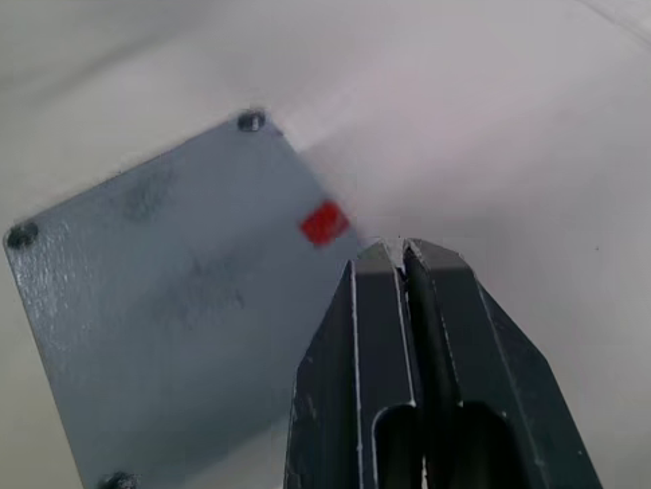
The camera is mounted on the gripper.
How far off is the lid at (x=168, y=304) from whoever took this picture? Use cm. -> Somewhere near 11 cm.
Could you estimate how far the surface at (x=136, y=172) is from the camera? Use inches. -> 6 in.
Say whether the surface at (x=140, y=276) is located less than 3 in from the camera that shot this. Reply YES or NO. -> NO
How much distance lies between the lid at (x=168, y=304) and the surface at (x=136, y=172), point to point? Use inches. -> About 2 in.
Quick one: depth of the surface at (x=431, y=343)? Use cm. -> Looks like 7 cm.
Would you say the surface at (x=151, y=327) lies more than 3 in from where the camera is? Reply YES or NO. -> YES
